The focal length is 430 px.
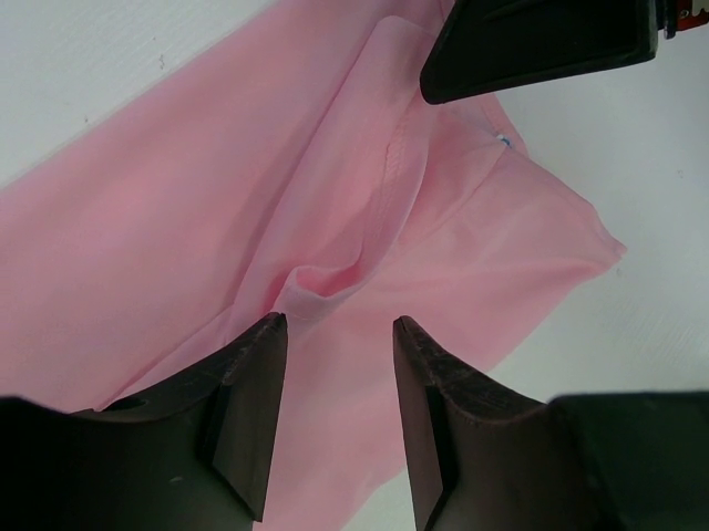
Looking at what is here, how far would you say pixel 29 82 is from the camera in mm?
157

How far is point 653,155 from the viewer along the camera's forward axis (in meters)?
0.296

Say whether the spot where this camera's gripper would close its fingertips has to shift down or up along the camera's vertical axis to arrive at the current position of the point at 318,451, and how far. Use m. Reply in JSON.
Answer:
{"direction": "down", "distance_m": 0.071}

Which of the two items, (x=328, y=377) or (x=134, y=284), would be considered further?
(x=328, y=377)

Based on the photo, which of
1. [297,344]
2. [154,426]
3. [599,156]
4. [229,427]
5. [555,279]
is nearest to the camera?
[154,426]

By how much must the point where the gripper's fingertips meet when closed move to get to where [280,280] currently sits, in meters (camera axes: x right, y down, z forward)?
(-0.026, -0.013, 0.028)

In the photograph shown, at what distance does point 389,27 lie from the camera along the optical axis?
7.22 inches

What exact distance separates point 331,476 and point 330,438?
20mm

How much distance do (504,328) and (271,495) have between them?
0.477 feet

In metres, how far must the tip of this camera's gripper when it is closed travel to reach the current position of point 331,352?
0.060

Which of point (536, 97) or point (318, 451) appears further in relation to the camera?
point (536, 97)

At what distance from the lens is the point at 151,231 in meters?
0.175

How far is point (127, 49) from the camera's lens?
0.168 m

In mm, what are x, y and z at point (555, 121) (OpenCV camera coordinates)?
(119, -91, 259)

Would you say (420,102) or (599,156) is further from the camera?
(599,156)

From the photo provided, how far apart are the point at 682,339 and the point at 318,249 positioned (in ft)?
1.013

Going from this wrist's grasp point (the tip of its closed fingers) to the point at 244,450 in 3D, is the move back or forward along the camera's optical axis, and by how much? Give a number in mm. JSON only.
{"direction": "back", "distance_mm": 58}

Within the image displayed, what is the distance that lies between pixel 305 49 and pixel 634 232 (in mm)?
248

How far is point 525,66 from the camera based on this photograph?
0.141 metres

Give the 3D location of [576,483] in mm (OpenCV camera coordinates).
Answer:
(17, 16, 33)

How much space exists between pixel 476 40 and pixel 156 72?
12.4cm

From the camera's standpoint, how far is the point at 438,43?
156mm

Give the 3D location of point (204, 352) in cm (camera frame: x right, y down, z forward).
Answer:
(-6.3, 3.3, 17.8)

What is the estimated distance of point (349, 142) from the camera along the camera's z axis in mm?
183

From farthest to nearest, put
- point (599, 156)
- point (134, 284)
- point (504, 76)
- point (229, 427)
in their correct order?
1. point (599, 156)
2. point (134, 284)
3. point (504, 76)
4. point (229, 427)

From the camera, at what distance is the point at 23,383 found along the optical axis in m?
0.162
